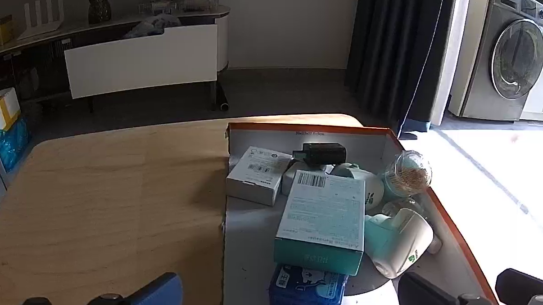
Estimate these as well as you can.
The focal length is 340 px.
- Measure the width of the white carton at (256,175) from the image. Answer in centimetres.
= 5.7
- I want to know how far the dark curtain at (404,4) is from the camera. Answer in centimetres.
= 117.9
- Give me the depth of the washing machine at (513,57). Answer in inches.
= 57.7
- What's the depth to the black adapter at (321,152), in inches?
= 15.3
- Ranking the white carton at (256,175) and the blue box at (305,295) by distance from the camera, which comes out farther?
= white carton
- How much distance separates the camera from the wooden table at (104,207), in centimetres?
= 34.0
